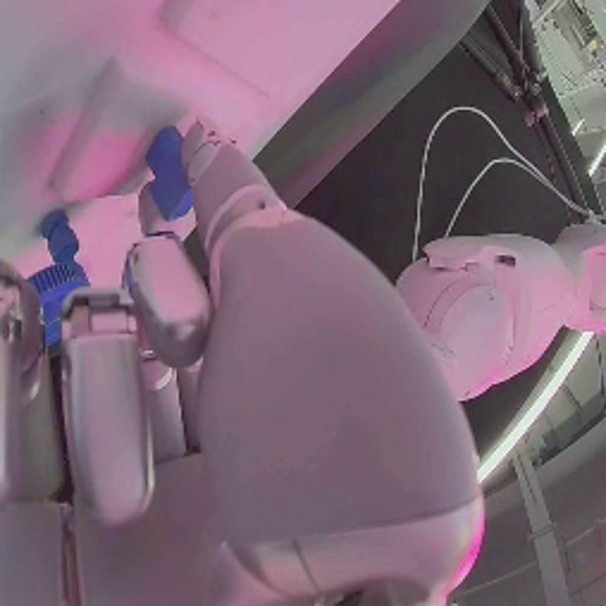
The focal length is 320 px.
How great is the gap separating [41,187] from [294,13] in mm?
118

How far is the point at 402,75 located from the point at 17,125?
43.2 cm

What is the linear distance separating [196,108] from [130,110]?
36mm

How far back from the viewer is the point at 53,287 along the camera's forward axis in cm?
13.0

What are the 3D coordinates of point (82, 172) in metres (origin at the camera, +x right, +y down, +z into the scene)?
(-0.081, -0.038, 0.096)

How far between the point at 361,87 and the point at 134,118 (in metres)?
0.260

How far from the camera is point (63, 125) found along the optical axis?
0.253 feet

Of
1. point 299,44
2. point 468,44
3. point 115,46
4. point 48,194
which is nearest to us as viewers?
point 115,46

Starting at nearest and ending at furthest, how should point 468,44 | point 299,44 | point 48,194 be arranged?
point 48,194 < point 299,44 < point 468,44

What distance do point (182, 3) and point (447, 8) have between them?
1.100 ft

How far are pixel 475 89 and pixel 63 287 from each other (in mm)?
757

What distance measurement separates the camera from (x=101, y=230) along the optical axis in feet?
0.494

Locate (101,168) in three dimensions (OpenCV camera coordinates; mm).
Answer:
(-78, -42, 104)

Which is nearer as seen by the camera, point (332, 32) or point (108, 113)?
point (108, 113)

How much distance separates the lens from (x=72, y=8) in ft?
0.167

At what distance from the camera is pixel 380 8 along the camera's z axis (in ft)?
0.549

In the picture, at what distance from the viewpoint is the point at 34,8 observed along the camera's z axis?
43mm

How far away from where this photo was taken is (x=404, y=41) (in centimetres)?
26.9

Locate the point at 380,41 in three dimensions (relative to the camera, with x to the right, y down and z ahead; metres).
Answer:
(0.070, -0.165, 0.225)

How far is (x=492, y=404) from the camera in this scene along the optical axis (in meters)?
1.147

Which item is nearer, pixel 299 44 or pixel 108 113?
pixel 108 113

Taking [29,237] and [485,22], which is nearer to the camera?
[29,237]

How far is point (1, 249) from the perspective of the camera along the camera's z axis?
0.301ft
